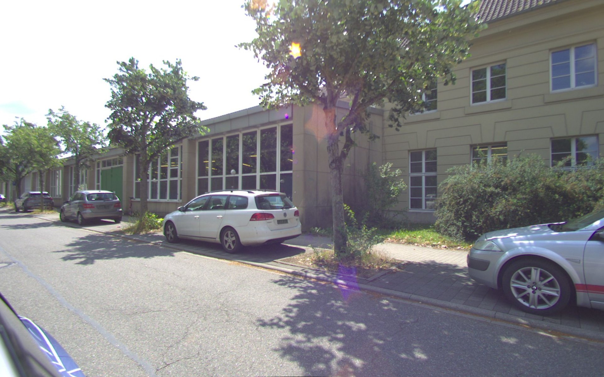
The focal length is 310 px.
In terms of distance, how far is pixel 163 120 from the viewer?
42.0 ft

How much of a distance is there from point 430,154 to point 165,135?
12343 mm

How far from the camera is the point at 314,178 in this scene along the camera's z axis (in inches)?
440

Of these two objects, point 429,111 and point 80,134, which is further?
point 80,134

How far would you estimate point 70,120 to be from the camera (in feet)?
57.6

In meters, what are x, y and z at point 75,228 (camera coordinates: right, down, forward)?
(-10.32, 1.85, 14.59)

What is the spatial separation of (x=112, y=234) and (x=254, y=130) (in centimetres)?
669

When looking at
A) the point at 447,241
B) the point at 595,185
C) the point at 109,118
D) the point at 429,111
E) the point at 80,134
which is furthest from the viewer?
the point at 80,134

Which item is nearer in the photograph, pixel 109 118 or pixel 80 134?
pixel 109 118

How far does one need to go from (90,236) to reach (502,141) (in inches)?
631

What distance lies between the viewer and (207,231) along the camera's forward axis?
25.9 feet

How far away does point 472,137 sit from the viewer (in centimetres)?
1277

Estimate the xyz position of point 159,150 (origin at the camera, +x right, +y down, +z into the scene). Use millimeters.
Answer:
(-5526, -1463, 12588)

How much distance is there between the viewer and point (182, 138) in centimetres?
1287

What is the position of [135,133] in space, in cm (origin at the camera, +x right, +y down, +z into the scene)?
(-697, -226, 1350)

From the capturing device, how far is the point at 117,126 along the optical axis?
1318cm

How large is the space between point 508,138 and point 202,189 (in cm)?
1393

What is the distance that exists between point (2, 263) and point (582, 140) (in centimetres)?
1782

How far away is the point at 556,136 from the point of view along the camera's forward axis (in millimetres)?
11069

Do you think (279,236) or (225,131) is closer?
(279,236)

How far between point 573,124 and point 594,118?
0.56 meters

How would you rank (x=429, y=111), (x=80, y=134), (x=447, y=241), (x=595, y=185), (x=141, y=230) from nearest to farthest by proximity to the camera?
(x=429, y=111) → (x=595, y=185) → (x=447, y=241) → (x=141, y=230) → (x=80, y=134)

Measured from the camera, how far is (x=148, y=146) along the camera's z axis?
1258 centimetres
